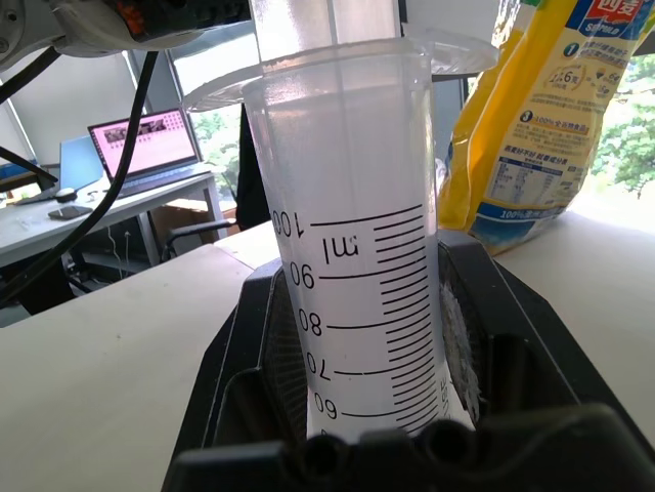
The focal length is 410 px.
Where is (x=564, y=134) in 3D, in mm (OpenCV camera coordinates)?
(202, -93, 335)

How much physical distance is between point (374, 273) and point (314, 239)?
0.041 ft

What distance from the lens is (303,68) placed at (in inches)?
2.68

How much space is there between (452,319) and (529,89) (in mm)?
311

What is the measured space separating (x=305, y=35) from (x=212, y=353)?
57mm

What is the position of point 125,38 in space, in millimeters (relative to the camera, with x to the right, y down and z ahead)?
(-88, -92, 178)

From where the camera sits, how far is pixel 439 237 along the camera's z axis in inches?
3.38

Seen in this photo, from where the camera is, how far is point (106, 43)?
17.9 cm

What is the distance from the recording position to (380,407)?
83mm

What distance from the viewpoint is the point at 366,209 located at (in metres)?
0.071

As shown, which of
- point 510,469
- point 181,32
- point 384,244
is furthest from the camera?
point 181,32

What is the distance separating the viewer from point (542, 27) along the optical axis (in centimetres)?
29.2

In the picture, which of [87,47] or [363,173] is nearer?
[363,173]

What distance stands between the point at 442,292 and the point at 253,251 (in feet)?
1.416

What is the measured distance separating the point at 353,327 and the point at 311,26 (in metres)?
0.055

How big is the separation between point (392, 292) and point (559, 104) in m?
0.329

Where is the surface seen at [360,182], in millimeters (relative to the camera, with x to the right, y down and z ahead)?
(7, -11, 71)

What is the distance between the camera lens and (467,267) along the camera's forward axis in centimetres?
7.4

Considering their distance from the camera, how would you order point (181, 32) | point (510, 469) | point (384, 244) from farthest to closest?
point (181, 32), point (384, 244), point (510, 469)

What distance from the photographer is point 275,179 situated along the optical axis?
7.5cm

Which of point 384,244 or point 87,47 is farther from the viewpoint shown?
point 87,47

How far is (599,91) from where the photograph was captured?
0.322m
